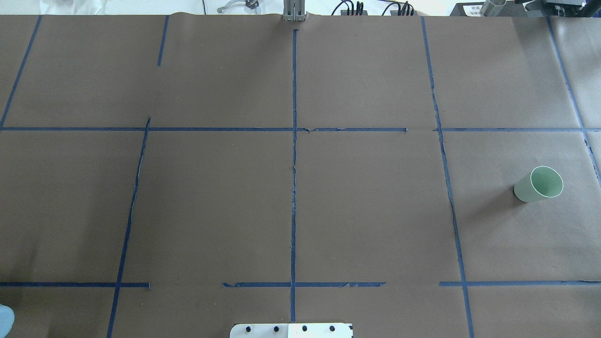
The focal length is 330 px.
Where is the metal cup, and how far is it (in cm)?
(488, 8), 107.7 cm
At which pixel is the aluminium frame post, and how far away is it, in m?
(294, 10), 0.986 m
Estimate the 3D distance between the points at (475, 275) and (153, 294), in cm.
74.4
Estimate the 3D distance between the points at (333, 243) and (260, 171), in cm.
26.1
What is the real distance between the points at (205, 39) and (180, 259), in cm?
65.2
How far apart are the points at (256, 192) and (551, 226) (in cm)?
74.2
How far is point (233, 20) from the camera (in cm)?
103.0
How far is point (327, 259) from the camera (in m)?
0.779
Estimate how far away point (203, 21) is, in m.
1.028
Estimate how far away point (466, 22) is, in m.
1.036
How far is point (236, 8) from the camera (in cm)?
119.8
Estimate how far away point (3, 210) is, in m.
0.809
